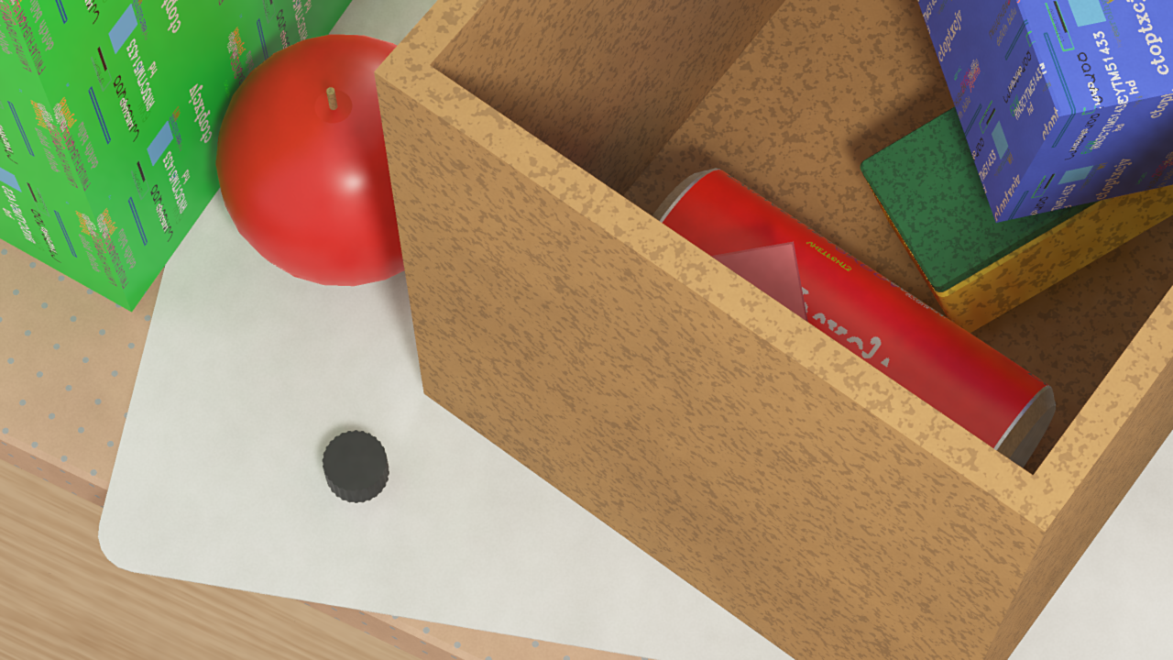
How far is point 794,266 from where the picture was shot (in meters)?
0.806

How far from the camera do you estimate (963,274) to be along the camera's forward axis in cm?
84.7

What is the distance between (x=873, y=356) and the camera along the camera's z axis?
0.828 meters

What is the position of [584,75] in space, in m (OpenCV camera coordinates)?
(-0.001, -0.074, 0.796)

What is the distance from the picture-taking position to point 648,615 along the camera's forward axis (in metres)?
0.857

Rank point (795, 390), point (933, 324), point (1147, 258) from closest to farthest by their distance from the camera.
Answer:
1. point (795, 390)
2. point (933, 324)
3. point (1147, 258)

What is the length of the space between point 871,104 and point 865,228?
0.046 meters

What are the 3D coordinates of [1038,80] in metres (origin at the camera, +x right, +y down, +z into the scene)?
(0.127, -0.070, 0.766)

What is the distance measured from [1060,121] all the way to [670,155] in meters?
0.186

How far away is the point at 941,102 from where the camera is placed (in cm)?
92.3

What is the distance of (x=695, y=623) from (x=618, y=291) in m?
0.193

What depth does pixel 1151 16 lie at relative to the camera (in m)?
0.772

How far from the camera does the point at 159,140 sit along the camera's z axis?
0.846 meters

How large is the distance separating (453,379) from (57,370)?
0.447ft

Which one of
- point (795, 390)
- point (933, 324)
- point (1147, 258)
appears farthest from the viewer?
point (1147, 258)

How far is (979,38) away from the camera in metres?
0.805

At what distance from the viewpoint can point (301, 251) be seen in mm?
853

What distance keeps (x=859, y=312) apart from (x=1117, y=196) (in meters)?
0.090

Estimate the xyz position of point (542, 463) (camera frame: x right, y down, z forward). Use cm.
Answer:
(-1.4, 4.2, 86.1)

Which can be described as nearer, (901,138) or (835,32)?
(901,138)

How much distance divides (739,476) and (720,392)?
1.93 inches

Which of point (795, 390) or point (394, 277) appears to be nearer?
point (795, 390)
